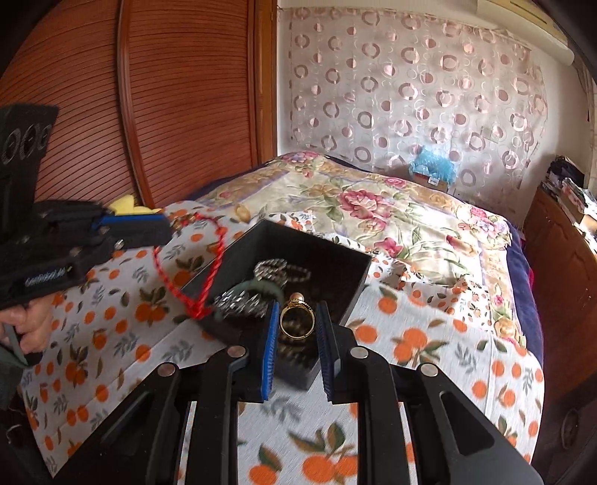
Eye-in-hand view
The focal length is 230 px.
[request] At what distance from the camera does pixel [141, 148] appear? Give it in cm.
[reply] 66.7
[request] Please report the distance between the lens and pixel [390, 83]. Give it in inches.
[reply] 52.2
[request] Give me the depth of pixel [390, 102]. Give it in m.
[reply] 1.430
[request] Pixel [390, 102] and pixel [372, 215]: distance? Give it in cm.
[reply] 123.4
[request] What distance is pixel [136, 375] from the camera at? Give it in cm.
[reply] 16.1
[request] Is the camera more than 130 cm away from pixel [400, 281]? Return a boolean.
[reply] false
